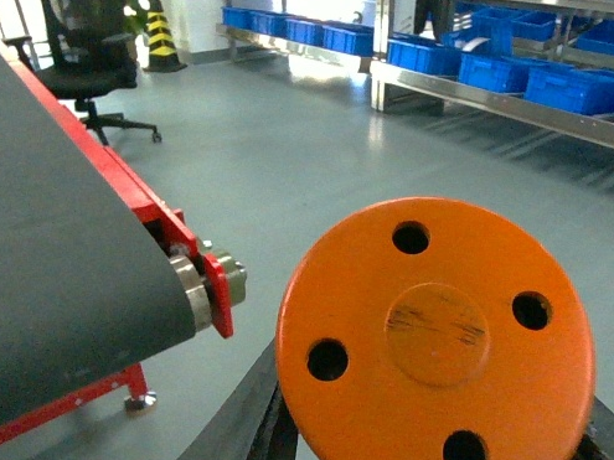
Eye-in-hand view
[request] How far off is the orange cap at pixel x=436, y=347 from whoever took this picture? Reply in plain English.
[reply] 66 millimetres from the camera.
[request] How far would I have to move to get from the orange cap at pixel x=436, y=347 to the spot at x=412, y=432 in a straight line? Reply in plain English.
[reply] Close to 11 millimetres.
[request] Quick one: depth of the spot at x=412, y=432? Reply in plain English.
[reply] Maybe 64 millimetres.
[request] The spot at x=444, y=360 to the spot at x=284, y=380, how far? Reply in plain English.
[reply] Best guess: 22 millimetres.
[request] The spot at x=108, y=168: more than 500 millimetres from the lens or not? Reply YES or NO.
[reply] YES
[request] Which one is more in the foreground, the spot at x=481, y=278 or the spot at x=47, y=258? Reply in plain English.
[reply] Looks like the spot at x=481, y=278.
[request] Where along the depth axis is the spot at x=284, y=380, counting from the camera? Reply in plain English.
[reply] Approximately 68 millimetres.
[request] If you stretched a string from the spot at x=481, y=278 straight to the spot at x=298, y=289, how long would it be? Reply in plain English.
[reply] Best guess: 26 millimetres.
